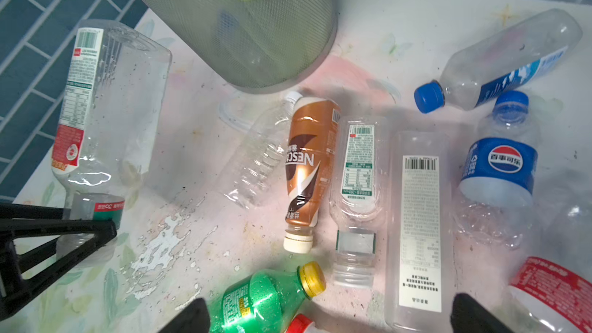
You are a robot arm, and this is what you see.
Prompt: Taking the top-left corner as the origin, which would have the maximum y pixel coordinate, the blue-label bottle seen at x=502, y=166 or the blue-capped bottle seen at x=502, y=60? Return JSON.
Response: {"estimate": "the blue-label bottle"}

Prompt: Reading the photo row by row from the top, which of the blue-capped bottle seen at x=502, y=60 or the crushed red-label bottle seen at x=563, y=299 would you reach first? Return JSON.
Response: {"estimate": "the blue-capped bottle"}

